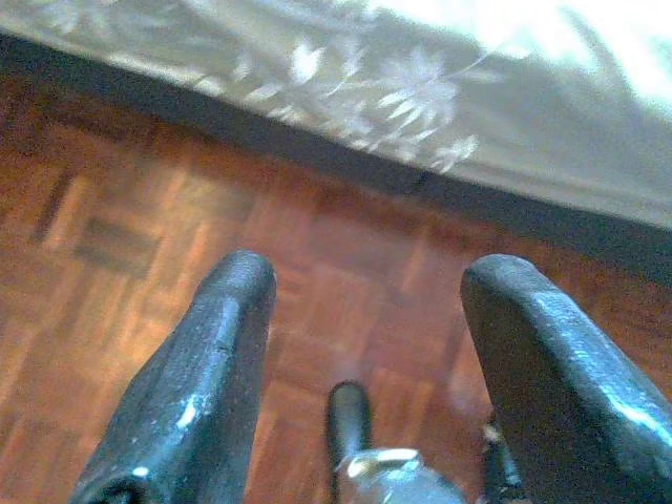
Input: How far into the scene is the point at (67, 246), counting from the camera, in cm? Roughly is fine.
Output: It's roughly 69 centimetres from the lens.
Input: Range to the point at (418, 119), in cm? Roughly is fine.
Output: 45 centimetres, roughly.
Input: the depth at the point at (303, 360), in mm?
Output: 680 millimetres.
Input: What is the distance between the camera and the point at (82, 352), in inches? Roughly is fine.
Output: It's 26 inches away.
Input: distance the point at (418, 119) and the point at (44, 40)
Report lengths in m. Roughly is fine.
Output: Roughly 0.47 metres in a straight line.
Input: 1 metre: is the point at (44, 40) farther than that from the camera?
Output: No.
